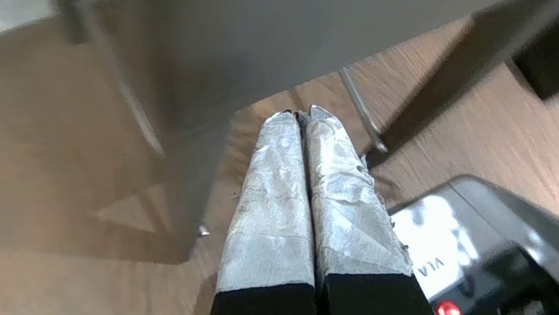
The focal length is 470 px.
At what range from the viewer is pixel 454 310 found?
549mm

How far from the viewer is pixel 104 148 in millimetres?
770

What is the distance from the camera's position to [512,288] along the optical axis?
1.851ft

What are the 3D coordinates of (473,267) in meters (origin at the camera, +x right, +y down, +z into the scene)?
(0.232, 0.131, 0.568)

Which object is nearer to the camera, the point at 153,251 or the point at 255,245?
the point at 255,245

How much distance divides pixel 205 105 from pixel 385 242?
0.500 ft

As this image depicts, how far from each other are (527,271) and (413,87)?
0.47m

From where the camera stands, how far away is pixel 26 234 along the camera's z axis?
27.64 inches

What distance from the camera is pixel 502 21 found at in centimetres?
44.0

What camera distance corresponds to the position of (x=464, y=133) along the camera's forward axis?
0.91 metres

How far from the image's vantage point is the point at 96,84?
0.80m

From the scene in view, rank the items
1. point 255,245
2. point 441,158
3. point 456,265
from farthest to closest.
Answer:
point 441,158
point 456,265
point 255,245

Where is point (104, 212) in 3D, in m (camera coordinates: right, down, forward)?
(-0.282, 0.089, 0.740)

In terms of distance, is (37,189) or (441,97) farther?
(37,189)

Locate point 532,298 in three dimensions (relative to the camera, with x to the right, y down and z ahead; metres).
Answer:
(0.301, 0.168, 0.567)

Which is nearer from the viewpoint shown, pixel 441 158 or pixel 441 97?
pixel 441 97

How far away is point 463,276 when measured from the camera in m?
0.56

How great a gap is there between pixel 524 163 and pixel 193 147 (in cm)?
82.6

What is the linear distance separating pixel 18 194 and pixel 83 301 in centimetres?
19.9

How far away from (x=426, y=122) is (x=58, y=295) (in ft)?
1.94

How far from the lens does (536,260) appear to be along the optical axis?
578 mm

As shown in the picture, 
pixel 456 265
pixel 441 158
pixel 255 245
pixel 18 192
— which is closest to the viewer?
pixel 255 245

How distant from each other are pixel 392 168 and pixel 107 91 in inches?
20.89
